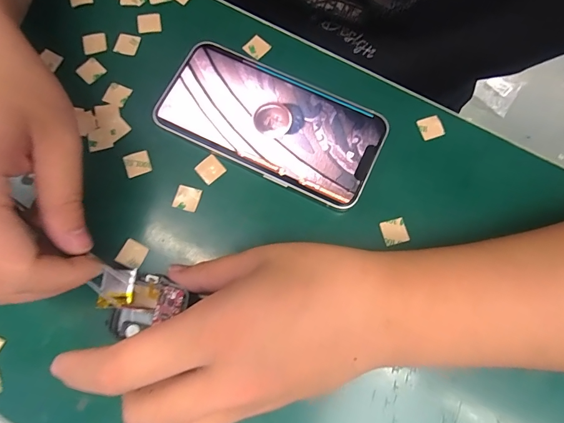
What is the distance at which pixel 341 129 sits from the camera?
0.787ft

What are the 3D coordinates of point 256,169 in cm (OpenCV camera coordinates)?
(-1.6, -2.7, 23.5)

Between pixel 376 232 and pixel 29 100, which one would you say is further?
pixel 376 232

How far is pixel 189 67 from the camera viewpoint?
25.2cm

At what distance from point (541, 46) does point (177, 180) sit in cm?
22.9

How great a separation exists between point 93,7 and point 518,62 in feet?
0.973

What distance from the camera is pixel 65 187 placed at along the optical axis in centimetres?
18.2

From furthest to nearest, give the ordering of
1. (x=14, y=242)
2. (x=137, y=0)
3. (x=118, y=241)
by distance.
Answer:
(x=137, y=0) > (x=118, y=241) > (x=14, y=242)

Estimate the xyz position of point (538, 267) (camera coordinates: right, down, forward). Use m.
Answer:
(0.124, 0.027, 0.176)

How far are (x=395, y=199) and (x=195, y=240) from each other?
0.431 ft

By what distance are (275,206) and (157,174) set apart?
0.080 m

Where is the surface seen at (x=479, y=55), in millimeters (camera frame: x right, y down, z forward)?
(128, -100, 233)

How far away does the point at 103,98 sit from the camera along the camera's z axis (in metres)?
0.253

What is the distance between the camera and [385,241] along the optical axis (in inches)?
9.16

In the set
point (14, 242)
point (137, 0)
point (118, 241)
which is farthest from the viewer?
point (137, 0)

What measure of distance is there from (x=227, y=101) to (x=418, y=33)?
0.441 ft

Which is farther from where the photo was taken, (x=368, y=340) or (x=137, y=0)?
(x=137, y=0)

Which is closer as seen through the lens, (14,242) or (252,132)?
(14,242)

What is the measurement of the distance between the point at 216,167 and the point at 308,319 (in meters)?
0.124

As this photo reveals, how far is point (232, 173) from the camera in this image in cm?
24.2

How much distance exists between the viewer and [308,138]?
239 millimetres

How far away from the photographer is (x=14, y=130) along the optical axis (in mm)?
159

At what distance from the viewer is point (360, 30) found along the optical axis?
281 millimetres
